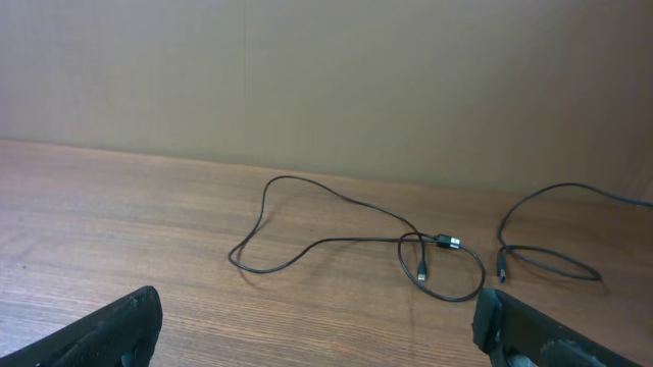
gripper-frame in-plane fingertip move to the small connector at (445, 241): right by 164 mm; down by 188 mm
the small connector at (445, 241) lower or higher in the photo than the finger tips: higher
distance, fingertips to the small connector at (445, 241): 394 mm
